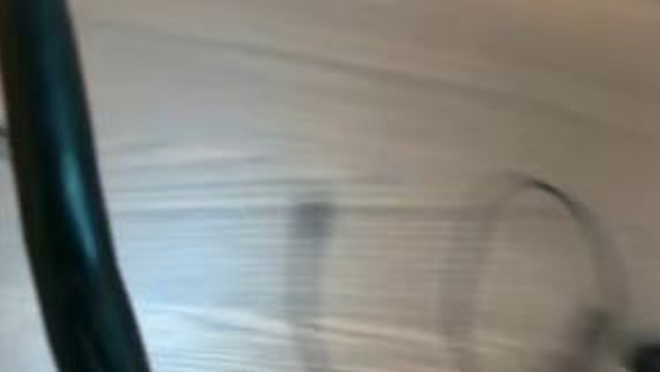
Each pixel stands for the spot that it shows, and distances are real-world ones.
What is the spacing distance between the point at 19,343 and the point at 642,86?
2.058ft

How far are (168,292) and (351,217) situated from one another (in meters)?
0.161

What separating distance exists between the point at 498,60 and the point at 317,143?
208 millimetres

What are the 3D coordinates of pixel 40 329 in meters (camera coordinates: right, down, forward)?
(-0.194, 0.096, 0.478)

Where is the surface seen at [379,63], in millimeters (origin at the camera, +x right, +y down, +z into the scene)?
(40, -104, 647)

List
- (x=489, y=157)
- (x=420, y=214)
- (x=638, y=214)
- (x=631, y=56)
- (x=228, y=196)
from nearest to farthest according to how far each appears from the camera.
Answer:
(x=228, y=196), (x=420, y=214), (x=489, y=157), (x=638, y=214), (x=631, y=56)

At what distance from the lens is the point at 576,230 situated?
69.2 centimetres

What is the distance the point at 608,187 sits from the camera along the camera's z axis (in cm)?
72.2

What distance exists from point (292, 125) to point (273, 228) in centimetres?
8.7

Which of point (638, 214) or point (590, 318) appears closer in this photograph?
point (590, 318)

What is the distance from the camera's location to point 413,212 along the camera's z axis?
2.049 ft

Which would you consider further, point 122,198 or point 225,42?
point 225,42

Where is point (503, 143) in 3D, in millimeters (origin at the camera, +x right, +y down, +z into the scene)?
(150, -37, 681)

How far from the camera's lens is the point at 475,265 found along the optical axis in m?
0.638

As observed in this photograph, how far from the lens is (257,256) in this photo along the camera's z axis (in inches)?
21.94

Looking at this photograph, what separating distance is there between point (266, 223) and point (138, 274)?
10.6 cm

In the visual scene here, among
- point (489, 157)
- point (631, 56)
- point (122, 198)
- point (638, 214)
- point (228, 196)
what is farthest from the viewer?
point (631, 56)

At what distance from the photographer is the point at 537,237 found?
67.2 centimetres

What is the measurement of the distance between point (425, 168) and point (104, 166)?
0.879 ft

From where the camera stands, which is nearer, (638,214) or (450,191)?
(450,191)

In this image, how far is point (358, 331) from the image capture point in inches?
22.75

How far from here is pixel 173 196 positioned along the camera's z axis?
0.540m

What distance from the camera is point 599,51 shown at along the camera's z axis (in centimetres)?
76.0
